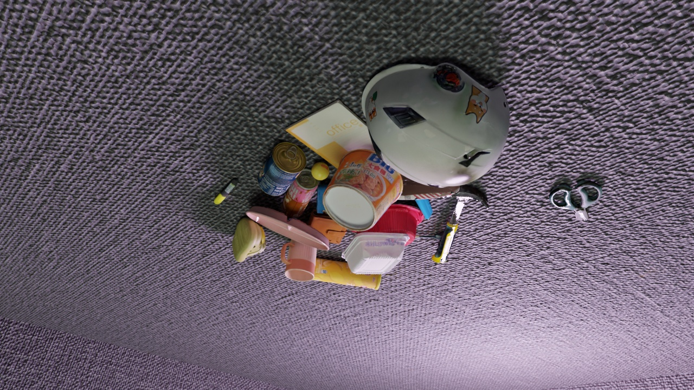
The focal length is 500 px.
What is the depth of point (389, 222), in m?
1.216
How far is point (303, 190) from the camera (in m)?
1.143
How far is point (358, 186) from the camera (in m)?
0.975
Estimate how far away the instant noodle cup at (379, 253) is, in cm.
122.7
